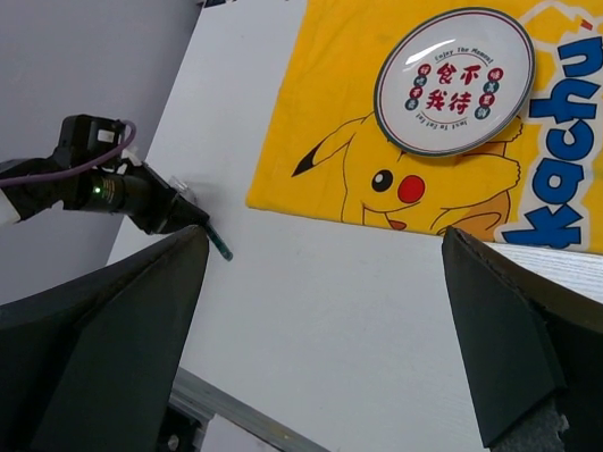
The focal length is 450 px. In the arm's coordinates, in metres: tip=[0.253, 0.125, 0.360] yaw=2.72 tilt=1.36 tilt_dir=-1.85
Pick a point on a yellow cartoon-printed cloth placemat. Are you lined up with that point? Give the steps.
Yellow cartoon-printed cloth placemat: pixel (538, 185)
Going straight down, the gripper lands at: (535, 334)
Offset right in the picture: about 0.026 m
Offset up in the picture: about 0.144 m
Picture right, in the arm's axes = (cos(yaw), sin(yaw)) = (cos(2.72), sin(2.72)) = (-0.912, 0.409)
Picture up, in the arm's axes = (-sin(yaw), cos(yaw)) = (-0.409, -0.912)
Move = offset right * picture right + offset up * picture up = 0.026 * (-0.912, 0.409) + 0.144 * (-0.409, -0.912) = (-0.083, -0.121) m
Target = tip + move = (0.253, 0.125) + (-0.083, -0.121) = (0.170, 0.004) m
Length of the move = sqrt((-0.083)^2 + (-0.121)^2) = 0.147 m
Lined up (within 0.02 m)? 0.147 >= 0.02, so no
